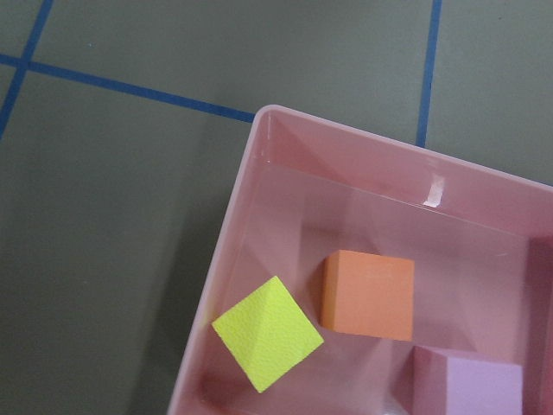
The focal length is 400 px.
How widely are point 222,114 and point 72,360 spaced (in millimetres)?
262

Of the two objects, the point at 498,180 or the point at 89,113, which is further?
the point at 89,113

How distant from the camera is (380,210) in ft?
1.277

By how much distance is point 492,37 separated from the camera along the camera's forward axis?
440 mm

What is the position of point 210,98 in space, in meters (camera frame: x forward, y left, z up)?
(0.402, 0.066, 0.110)

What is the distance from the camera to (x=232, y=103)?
15.86 inches

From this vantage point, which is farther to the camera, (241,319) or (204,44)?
(204,44)

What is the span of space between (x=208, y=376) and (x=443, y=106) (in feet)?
1.152

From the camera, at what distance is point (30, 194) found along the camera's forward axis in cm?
37.0

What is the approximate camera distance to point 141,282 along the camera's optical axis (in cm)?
36.2

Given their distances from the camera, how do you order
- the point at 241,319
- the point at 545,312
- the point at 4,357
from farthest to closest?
the point at 545,312 → the point at 4,357 → the point at 241,319

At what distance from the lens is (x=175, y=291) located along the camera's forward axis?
36.2 cm

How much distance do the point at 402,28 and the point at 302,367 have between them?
36.3 cm

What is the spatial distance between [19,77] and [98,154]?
113 millimetres

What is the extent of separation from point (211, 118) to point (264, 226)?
12.0 centimetres

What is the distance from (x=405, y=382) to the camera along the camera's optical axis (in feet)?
1.178

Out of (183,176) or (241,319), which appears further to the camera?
(183,176)

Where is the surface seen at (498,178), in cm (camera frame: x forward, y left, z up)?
(30.6, -17.0, 2.3)

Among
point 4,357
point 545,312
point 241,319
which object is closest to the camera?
point 241,319

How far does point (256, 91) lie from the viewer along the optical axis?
407mm

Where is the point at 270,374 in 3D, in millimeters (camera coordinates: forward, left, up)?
(296, 5, -122)

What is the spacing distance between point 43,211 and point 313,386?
0.291 m

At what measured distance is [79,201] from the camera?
372mm
